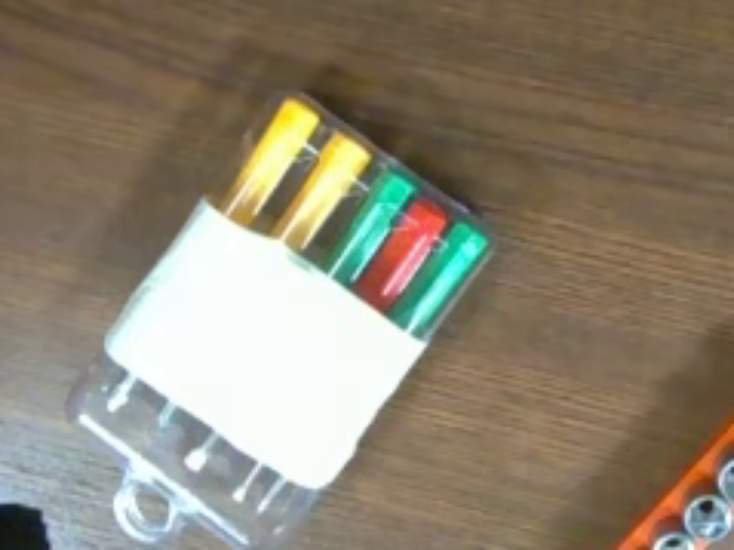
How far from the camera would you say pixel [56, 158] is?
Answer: ~30 centimetres.
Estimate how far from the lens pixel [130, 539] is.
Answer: ~32 centimetres.
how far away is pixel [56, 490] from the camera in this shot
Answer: ~32 centimetres.
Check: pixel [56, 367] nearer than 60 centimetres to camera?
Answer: Yep.
